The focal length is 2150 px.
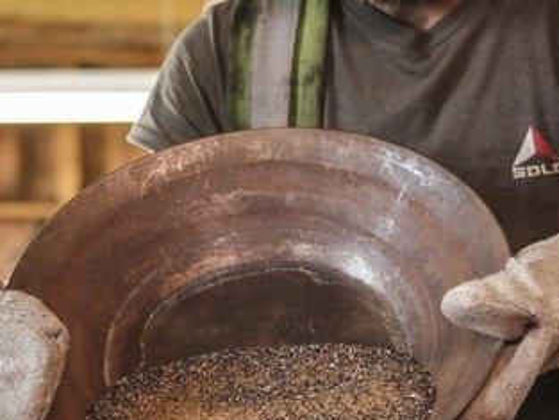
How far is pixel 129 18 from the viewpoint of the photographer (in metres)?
8.63

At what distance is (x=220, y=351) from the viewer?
2150 millimetres

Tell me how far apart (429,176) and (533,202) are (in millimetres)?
201

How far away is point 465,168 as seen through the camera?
87.0 inches

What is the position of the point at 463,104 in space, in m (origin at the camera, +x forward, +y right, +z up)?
(2.23, 0.19, 0.11)

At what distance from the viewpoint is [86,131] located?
8.95 metres

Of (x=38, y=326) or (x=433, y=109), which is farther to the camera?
(x=433, y=109)

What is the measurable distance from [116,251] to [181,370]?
135 millimetres

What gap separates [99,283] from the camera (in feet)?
6.94

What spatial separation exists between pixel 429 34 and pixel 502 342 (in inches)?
20.3

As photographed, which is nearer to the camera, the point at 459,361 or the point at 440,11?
the point at 459,361

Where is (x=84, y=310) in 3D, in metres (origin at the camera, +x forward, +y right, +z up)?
(2.09, -0.19, -0.10)

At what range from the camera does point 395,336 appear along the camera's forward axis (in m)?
2.11

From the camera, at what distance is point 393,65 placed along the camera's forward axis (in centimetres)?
229

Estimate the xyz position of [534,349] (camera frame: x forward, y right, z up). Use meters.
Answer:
(1.80, 0.21, -0.12)

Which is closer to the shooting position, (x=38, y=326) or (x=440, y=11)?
(x=38, y=326)

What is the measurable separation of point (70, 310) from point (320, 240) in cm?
26

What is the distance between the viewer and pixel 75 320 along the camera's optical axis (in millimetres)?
2077

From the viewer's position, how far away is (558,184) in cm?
218

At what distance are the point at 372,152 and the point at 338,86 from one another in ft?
0.83

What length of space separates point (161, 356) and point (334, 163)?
259 millimetres
